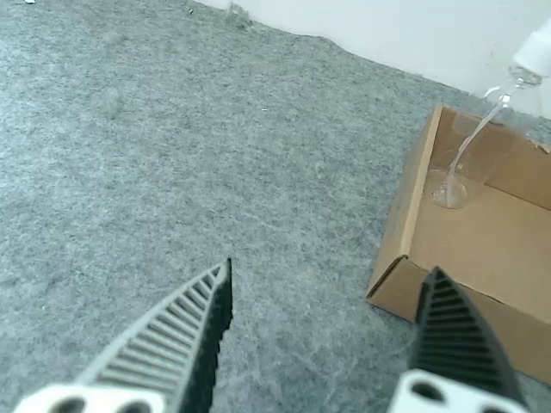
* **the spot at pixel (177, 85) depth from viewpoint:** 40.5 centimeters
* **foreground pick, the spot at pixel (352, 70) vs the spot at pixel (309, 352):** The spot at pixel (309, 352)
* **depth at the spot at pixel (15, 24):** 42.8 centimeters
